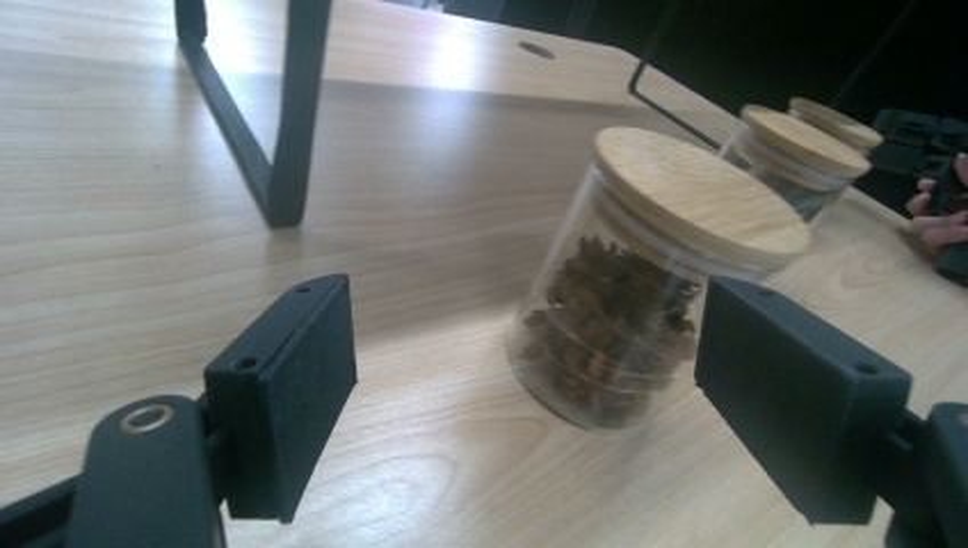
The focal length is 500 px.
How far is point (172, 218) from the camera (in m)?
0.188
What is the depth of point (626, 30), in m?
1.516
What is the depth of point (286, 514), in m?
0.067
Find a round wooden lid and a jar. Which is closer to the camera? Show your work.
Round wooden lid: pixel (827, 117), depth ≈ 36.3 cm
Jar: pixel (674, 222), depth ≈ 12.5 cm
Compare the depths: 12.5 < 36.3
Closer to the camera: jar
